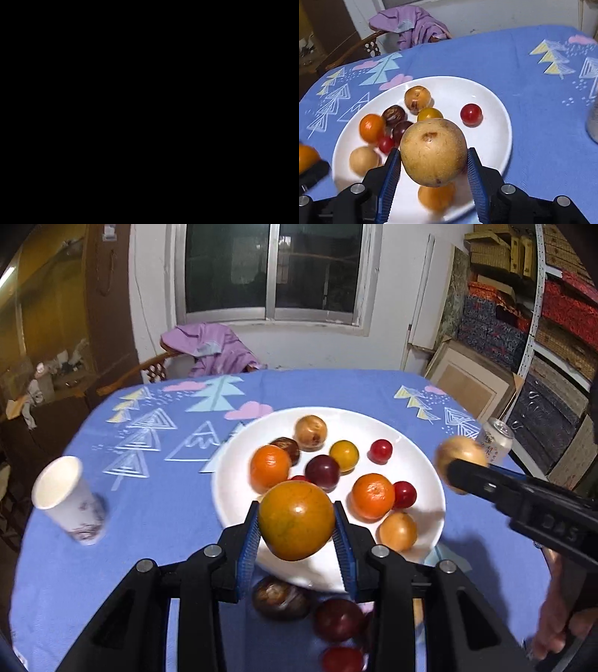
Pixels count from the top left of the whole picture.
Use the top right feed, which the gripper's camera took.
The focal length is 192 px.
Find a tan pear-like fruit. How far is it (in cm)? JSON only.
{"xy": [433, 152], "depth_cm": 10.4}
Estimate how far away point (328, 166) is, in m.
0.15
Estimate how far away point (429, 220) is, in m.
0.16
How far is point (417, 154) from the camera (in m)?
0.10
